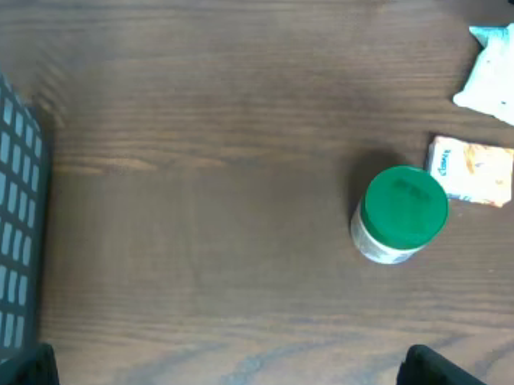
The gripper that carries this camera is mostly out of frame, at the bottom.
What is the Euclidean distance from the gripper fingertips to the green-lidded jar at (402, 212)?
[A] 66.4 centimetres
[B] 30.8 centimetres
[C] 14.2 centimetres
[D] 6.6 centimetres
[B] 30.8 centimetres

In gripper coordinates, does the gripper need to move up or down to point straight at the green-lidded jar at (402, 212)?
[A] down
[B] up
[A] down

